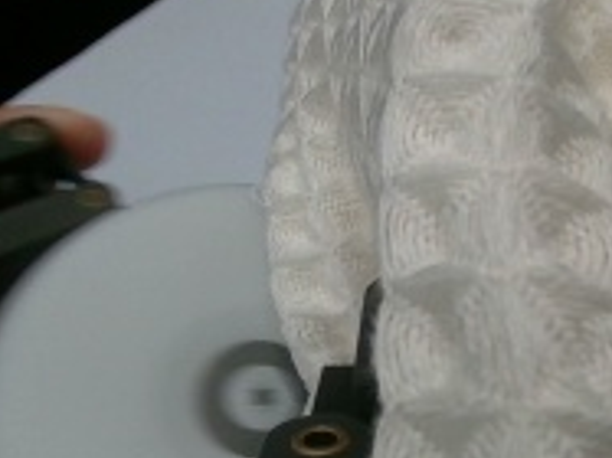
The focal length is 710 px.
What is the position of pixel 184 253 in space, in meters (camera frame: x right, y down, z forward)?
(-0.020, 0.004, 0.129)

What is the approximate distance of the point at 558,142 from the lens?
75 mm

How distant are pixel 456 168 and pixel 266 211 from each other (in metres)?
0.062

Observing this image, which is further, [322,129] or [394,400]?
[322,129]

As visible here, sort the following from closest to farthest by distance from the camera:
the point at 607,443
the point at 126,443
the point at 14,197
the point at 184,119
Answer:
the point at 607,443
the point at 126,443
the point at 14,197
the point at 184,119

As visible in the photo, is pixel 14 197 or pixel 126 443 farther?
pixel 14 197

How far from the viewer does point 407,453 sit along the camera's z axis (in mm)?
63

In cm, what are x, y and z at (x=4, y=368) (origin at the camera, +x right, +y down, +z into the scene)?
(-5.2, 2.5, 13.3)

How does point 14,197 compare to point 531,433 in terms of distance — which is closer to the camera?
point 531,433

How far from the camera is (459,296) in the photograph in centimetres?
6.8

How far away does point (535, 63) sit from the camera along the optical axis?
0.081m

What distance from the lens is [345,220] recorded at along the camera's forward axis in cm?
11.9

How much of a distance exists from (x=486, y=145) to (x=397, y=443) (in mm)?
33

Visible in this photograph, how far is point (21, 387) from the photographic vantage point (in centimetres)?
13.1

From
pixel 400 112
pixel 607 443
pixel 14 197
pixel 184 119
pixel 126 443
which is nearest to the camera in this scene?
pixel 607 443

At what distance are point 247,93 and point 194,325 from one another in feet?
1.014

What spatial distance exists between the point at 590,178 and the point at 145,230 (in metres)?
0.083

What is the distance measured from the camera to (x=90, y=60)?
506 millimetres

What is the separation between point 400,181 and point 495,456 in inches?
1.24

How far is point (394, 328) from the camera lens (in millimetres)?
71

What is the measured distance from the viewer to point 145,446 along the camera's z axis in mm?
109

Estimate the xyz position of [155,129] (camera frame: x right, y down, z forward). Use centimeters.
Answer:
(-8.1, -5.4, 42.0)

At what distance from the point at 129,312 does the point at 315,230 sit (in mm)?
34
